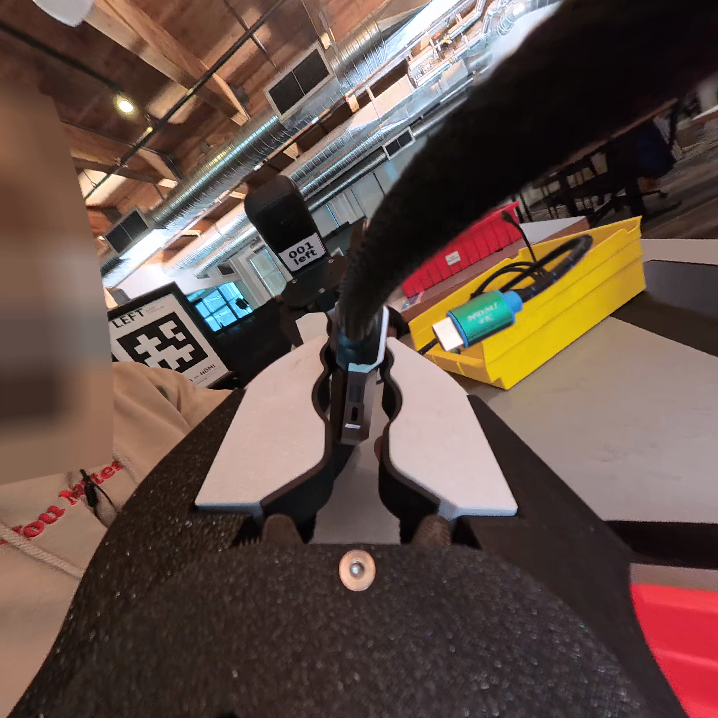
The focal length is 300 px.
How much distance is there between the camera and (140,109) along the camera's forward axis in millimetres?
2941

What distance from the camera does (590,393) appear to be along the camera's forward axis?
0.322m

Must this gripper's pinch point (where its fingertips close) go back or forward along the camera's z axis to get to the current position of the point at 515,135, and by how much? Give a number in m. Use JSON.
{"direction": "back", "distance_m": 0.104}

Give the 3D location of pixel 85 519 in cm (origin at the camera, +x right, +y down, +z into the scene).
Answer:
(-27.3, 16.0, 30.1)

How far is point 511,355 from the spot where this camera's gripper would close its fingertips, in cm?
31.1

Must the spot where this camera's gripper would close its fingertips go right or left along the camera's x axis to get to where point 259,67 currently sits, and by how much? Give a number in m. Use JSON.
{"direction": "left", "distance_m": 1.145}

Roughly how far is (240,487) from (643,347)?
1.455 feet

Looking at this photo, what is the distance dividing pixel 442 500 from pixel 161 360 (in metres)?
0.909

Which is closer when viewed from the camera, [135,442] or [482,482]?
[482,482]

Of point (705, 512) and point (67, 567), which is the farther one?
point (67, 567)

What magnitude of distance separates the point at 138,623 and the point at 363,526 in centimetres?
31.9

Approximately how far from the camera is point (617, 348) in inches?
14.18

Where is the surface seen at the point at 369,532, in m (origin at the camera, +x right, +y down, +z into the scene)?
(0.011, 0.181, 0.314)

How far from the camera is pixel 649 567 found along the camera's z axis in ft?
0.589

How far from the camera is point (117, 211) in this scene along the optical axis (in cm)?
418.9

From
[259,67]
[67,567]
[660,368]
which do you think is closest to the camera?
[67,567]

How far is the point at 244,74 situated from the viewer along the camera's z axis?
346.2 centimetres

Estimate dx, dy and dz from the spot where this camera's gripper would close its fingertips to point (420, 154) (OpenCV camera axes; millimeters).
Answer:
(10, -23, -98)

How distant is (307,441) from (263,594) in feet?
0.112

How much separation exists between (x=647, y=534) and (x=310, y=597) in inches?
9.98

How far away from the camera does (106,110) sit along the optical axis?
2928 mm

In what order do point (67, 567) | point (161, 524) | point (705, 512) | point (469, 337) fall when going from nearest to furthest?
1. point (161, 524)
2. point (469, 337)
3. point (705, 512)
4. point (67, 567)

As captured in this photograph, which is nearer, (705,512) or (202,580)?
(202,580)

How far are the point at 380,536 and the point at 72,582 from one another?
281 millimetres

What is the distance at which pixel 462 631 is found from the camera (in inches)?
1.70

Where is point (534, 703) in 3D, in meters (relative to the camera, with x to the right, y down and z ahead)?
(0.022, 0.043, 0.038)

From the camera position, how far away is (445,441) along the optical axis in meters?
0.078
